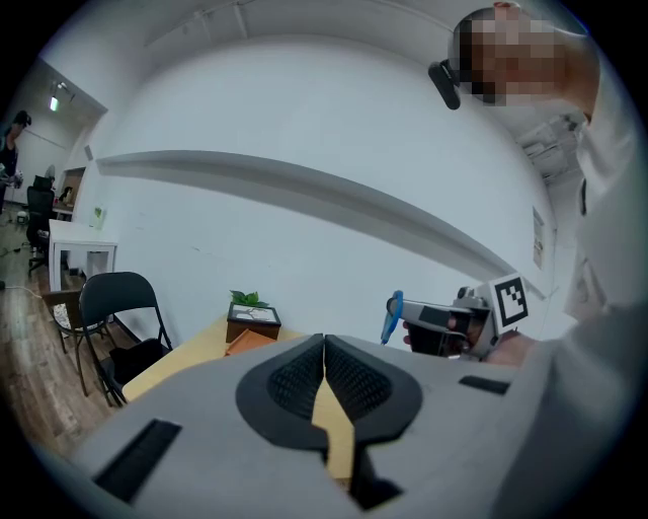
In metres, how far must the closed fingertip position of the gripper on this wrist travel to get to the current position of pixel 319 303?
0.685

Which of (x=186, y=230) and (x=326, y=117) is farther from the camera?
(x=186, y=230)

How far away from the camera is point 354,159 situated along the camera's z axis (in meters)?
0.599

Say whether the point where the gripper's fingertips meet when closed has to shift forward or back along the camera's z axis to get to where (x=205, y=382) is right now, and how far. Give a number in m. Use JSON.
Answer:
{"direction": "back", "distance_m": 0.066}

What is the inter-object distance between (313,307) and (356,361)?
731 mm

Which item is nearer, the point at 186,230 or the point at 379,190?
the point at 379,190

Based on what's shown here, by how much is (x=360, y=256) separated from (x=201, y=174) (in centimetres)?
107.3

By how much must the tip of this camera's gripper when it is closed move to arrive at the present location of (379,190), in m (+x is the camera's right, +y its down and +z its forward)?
(0.230, -0.355, 0.498)

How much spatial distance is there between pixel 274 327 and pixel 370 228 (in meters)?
0.657

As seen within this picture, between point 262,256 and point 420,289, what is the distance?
35.73 inches

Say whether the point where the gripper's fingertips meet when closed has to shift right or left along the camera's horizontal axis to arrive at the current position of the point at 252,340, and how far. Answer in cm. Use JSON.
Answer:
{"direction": "left", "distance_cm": 25.8}

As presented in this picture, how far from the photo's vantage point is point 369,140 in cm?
60.1

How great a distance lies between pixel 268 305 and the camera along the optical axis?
75.6 cm

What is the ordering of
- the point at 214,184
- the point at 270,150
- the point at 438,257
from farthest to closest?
1. the point at 438,257
2. the point at 214,184
3. the point at 270,150

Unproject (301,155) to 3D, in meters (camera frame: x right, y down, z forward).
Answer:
(-0.101, -0.454, 0.588)

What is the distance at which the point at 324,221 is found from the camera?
0.762m

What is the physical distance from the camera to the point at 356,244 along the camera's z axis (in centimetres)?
77.6

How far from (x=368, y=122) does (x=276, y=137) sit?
456 millimetres

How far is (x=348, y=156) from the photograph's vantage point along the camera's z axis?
1.962 feet

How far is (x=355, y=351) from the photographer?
77 millimetres

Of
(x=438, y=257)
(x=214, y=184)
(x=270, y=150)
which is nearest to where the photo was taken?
(x=270, y=150)

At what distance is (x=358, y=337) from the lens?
790mm

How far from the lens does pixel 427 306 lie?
0.553 feet

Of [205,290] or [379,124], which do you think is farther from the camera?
[205,290]

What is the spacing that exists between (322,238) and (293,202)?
24.3 centimetres

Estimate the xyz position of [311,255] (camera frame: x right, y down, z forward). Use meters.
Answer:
(-0.065, -0.018, 0.762)

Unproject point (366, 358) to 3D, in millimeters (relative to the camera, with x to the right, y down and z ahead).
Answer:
(21, 50, 69)
